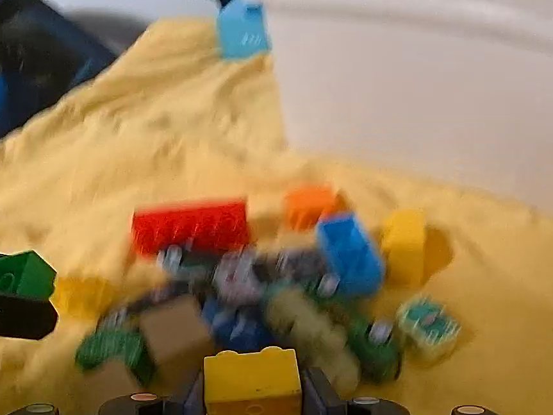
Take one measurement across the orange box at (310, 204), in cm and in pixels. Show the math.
Real span ≈ 3.7 cm
Opposite edges: (286, 217), (337, 191)
Apparent span = sqrt((337 - 286)^2 + (217 - 191)^2) = 57 px
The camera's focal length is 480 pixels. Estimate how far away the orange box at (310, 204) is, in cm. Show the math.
Distance from the camera = focal length * real span / apparent span = 480 * 3.7 / 57 = 31.2 cm
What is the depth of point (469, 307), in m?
0.23
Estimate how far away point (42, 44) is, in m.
0.84
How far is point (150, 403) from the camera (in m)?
0.10
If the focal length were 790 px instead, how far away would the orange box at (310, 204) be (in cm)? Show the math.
Distance from the camera = focal length * real span / apparent span = 790 * 3.7 / 57 = 51.3 cm
